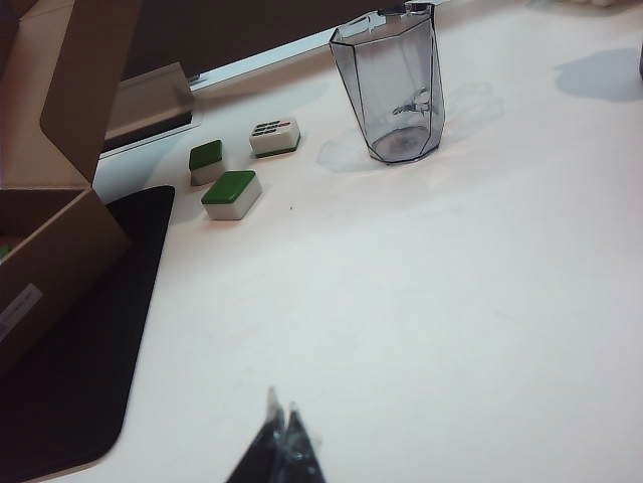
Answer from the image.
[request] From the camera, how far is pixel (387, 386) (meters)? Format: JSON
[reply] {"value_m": 0.225}
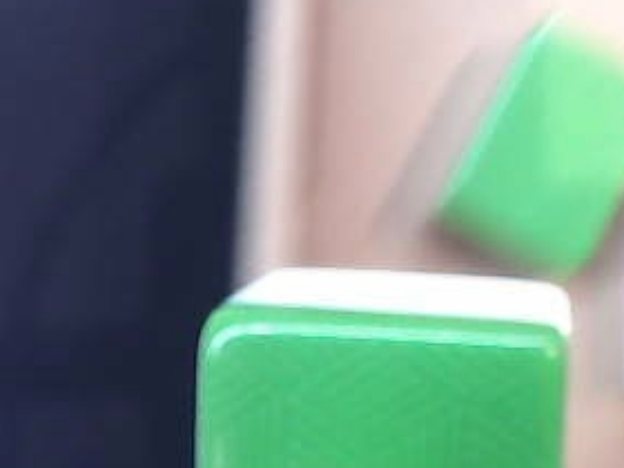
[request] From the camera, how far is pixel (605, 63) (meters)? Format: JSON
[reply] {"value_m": 0.197}
